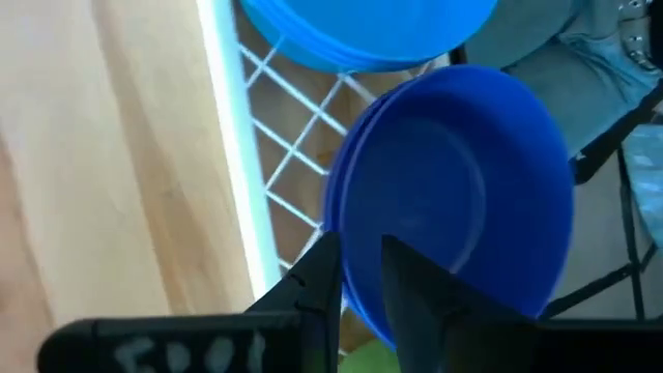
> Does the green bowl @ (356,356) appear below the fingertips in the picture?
yes
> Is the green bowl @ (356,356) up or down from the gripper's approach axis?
down
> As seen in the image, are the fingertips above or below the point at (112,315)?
above
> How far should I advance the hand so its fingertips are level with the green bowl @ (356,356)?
4.2 cm
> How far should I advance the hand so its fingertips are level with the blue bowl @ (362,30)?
3.1 cm
